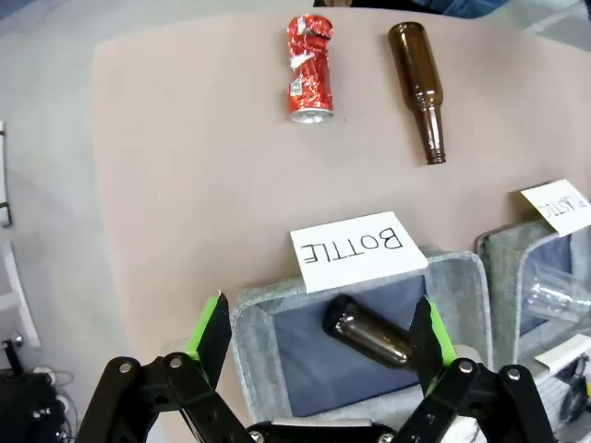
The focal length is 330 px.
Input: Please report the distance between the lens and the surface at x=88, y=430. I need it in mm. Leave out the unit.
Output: 66
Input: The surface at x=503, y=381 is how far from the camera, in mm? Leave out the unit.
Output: 88
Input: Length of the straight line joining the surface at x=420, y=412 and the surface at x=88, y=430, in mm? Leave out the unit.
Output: 91
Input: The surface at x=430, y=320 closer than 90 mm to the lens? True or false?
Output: false
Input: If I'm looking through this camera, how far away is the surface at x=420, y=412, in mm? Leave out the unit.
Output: 80
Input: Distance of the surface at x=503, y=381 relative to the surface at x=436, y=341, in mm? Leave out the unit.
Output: 33
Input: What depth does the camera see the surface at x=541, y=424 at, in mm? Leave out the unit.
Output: 68
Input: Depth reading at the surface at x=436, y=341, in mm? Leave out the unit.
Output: 116
